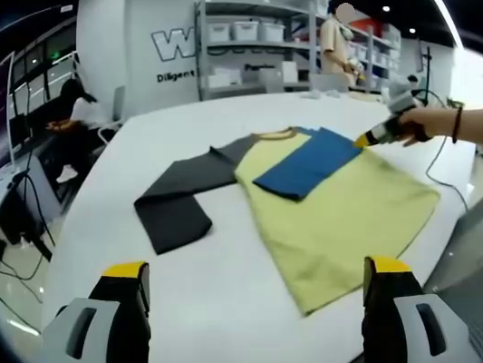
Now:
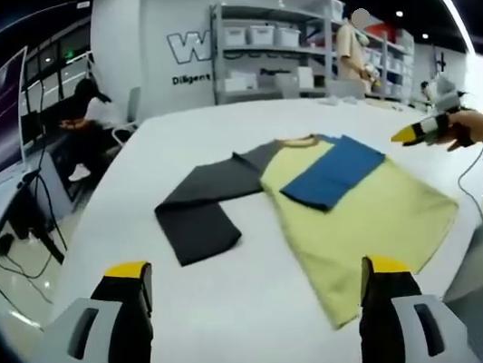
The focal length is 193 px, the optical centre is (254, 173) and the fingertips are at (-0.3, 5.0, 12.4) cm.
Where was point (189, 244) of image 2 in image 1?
[165, 234]
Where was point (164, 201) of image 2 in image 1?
[143, 195]
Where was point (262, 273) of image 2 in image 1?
[231, 261]
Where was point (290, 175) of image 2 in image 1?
[264, 167]
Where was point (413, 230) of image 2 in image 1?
[390, 219]
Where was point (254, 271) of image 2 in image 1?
[224, 259]
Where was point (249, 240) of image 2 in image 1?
[221, 230]
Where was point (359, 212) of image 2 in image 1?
[332, 202]
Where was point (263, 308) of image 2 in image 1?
[232, 294]
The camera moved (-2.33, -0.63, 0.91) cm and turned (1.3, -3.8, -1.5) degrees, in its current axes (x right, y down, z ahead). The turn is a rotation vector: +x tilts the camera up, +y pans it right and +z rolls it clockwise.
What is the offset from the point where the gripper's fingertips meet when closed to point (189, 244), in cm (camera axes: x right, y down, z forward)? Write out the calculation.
In image 1: (165, 234)
Lens distortion: too large to triangulate
Depth by eye ≈ 22.4 cm
Right of the camera ≈ -8.2 cm
Down from the camera ≈ 9.1 cm
From the fingertips = (right, down, depth) - fingertips = (-8.2, 9.1, 22.4) - (-0.3, 5.0, 12.4) = (-7.9, 4.1, 10.0) cm
Would the fingertips close on that exact spot? no
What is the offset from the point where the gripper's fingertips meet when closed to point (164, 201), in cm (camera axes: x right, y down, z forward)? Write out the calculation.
In image 1: (143, 195)
Lens distortion: too large to triangulate
Depth by eye ≈ 28.4 cm
Right of the camera ≈ -14.4 cm
Down from the camera ≈ 4.6 cm
From the fingertips = (right, down, depth) - fingertips = (-14.4, 4.6, 28.4) - (-0.3, 5.0, 12.4) = (-14.1, -0.4, 16.0) cm
Would the fingertips close on that exact spot? no
